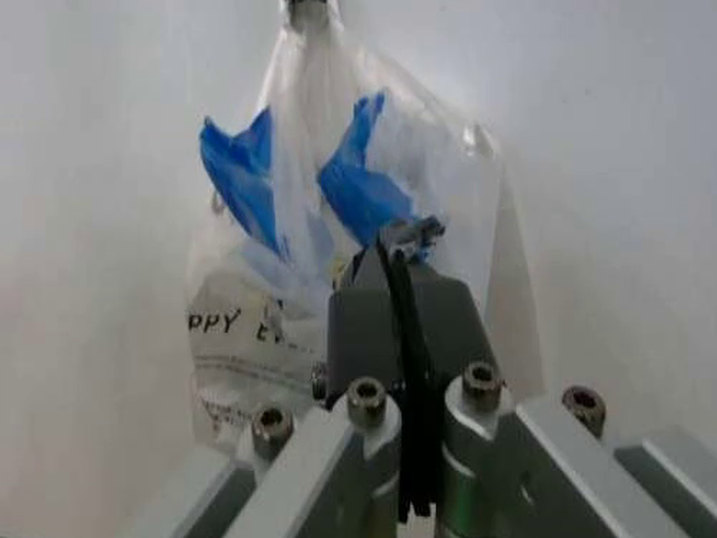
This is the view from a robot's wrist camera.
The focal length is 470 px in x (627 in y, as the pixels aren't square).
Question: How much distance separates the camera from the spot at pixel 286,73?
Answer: Roughly 44.4 cm.

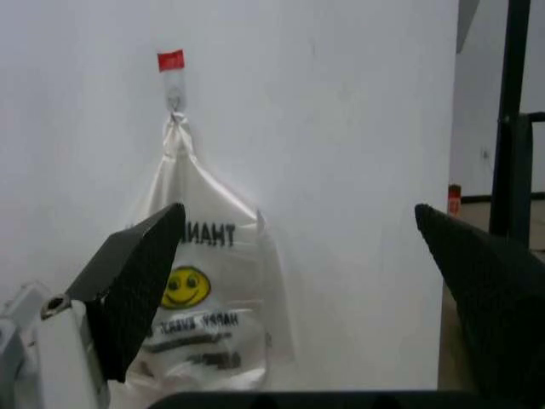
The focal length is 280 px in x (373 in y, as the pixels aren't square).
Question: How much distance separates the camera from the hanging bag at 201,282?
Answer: Roughly 55.8 cm.

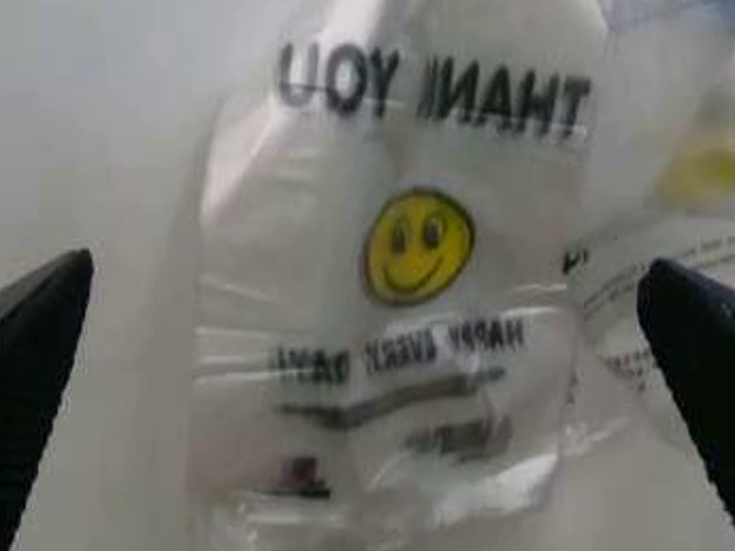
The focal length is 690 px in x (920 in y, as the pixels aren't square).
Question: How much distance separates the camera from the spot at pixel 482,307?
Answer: Roughly 53.4 cm.

